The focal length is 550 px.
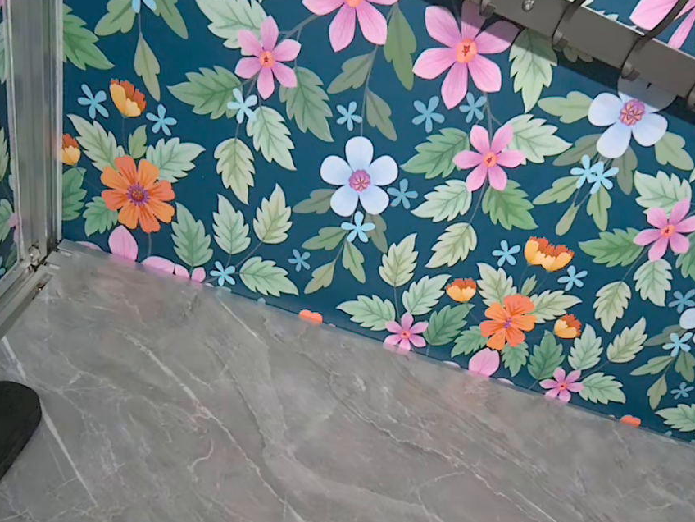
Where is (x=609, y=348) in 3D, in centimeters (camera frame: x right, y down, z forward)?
(35.6, 11.4, 72.8)

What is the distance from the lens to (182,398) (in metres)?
0.546

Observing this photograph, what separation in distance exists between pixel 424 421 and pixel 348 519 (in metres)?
0.179

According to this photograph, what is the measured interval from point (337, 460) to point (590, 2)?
18.77 inches

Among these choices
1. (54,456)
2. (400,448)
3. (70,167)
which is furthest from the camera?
(70,167)

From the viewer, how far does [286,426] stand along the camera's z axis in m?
0.560

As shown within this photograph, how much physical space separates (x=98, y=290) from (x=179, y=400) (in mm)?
179

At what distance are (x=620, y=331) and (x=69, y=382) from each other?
657mm

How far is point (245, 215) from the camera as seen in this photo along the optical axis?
682 millimetres

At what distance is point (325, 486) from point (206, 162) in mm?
367

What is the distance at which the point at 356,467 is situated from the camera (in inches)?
21.34

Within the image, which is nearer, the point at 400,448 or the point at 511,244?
the point at 400,448

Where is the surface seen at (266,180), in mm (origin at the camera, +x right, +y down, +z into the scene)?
(-93, -81, 661)

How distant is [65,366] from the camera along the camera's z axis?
1.749 feet

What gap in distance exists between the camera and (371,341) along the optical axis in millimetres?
729

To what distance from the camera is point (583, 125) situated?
0.608m

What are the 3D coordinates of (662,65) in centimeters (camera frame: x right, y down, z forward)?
(29.6, -16.6, 53.9)

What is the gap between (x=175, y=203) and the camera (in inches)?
26.83

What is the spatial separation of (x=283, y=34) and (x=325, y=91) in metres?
0.064

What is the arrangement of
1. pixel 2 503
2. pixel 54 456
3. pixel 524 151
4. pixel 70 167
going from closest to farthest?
pixel 2 503 → pixel 54 456 → pixel 524 151 → pixel 70 167

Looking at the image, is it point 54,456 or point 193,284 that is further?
point 193,284

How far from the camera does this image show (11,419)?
1.430 feet

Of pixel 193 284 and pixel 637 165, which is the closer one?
pixel 637 165
